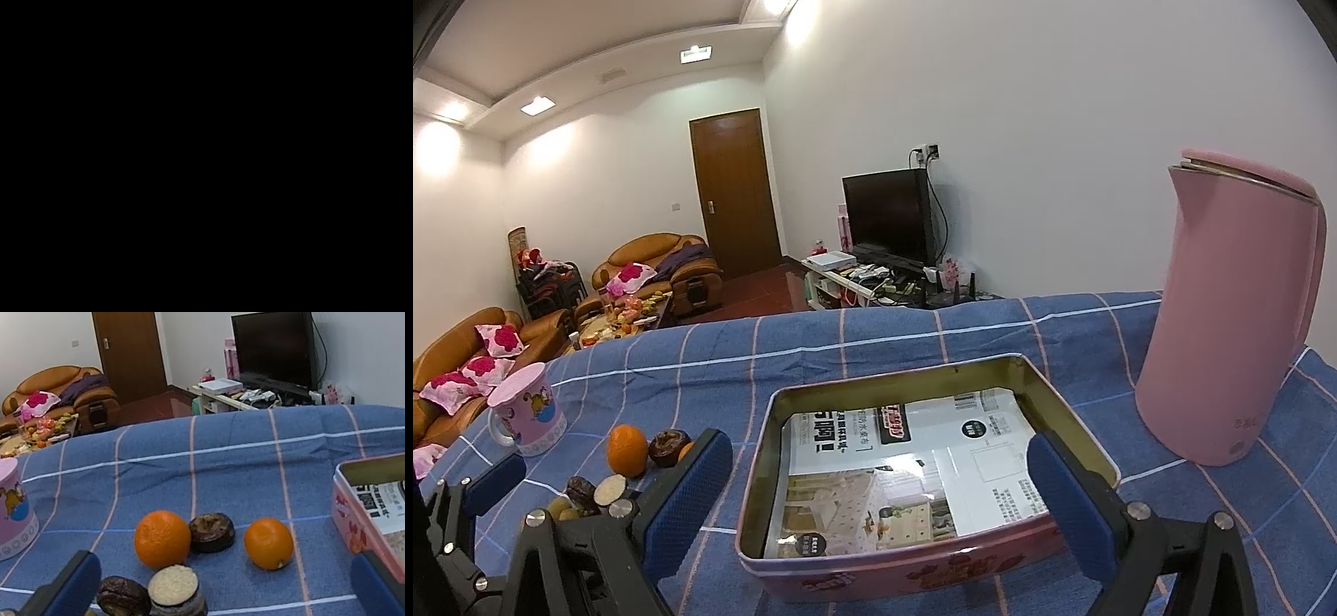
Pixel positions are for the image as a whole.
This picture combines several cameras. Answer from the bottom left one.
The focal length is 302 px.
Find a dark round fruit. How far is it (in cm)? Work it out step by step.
Pixel: (211, 532)
Endpoints: (211, 512), (214, 553)
Size in pixels = √((214 − 211)² + (553 − 512)²) = 41 px
Actual size ≈ 3.3 cm
Depth = focal length × actual size ÷ size in pixels = 302 × 3.3 ÷ 41 = 24.3 cm
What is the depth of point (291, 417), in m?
0.32
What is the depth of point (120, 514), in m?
0.30
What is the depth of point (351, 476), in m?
0.25
